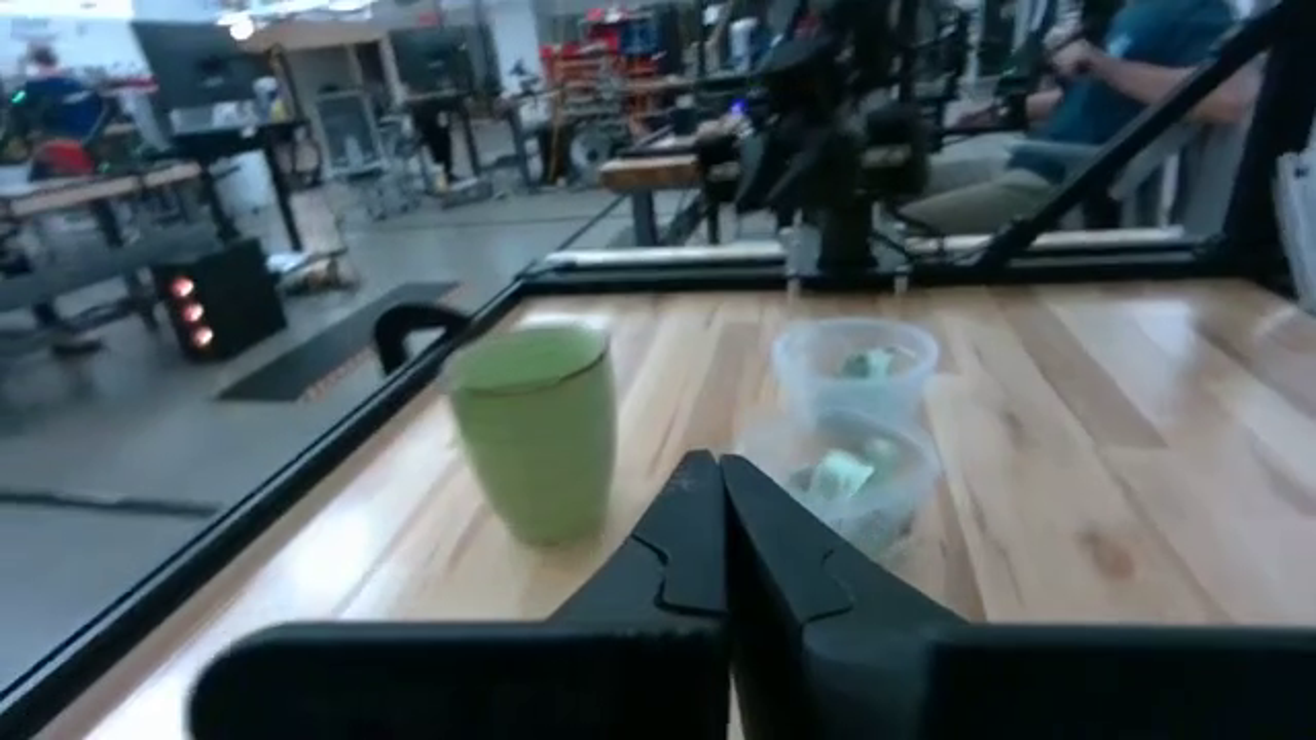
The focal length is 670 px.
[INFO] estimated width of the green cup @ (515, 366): 8 centimetres
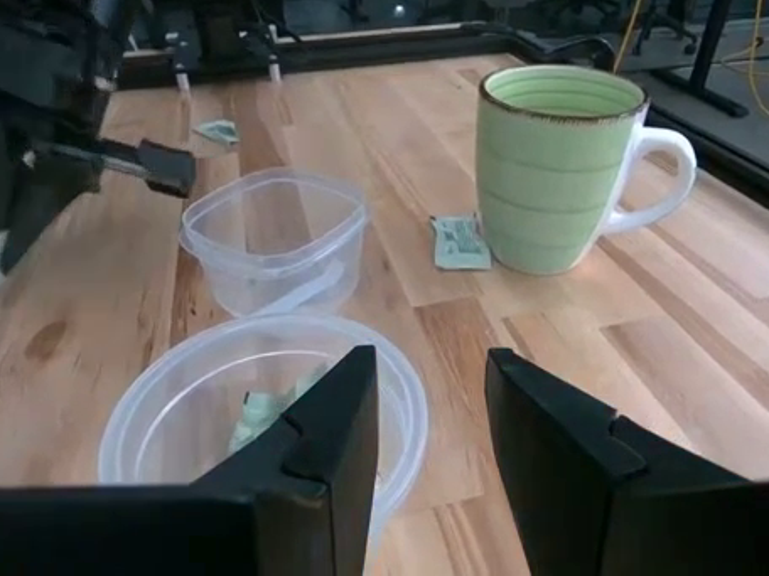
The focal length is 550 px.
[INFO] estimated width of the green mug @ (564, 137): 11 centimetres
